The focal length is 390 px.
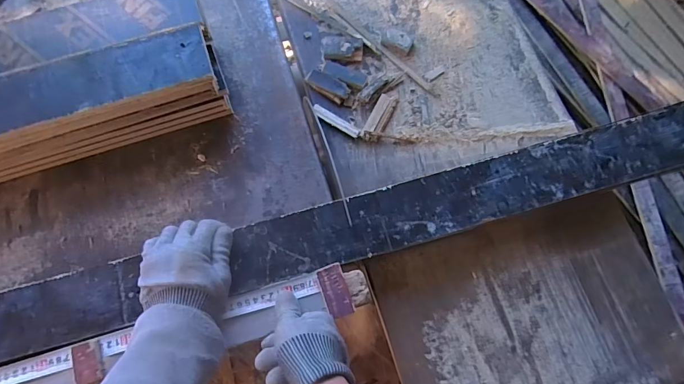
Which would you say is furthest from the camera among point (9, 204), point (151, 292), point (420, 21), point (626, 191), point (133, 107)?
point (626, 191)

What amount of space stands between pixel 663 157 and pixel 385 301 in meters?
0.44

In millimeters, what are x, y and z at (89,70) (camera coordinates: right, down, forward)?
(-324, -156, 487)

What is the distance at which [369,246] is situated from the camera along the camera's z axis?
1.666 feet

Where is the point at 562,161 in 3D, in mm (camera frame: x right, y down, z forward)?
(299, -42, 549)

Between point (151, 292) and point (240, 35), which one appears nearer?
point (151, 292)

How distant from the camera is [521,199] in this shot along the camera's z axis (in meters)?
0.54

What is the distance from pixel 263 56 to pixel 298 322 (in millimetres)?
424

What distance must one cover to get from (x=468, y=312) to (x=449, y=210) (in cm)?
14.7

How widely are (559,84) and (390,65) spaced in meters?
0.98

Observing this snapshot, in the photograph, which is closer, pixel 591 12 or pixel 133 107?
pixel 133 107

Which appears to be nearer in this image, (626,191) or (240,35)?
(240,35)

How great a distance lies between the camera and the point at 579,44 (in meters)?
1.33

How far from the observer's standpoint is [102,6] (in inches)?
20.29

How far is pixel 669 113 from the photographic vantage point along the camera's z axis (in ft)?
1.91

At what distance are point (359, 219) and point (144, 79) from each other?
0.33 metres

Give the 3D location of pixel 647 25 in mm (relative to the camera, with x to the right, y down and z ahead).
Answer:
(1125, -617, 1496)

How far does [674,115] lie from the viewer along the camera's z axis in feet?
1.91

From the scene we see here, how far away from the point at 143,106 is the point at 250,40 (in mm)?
216

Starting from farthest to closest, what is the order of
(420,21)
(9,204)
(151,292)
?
(420,21)
(9,204)
(151,292)

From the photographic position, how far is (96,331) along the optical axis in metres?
0.46

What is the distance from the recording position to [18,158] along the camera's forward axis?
1.741 ft

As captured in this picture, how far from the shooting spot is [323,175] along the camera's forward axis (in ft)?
1.93
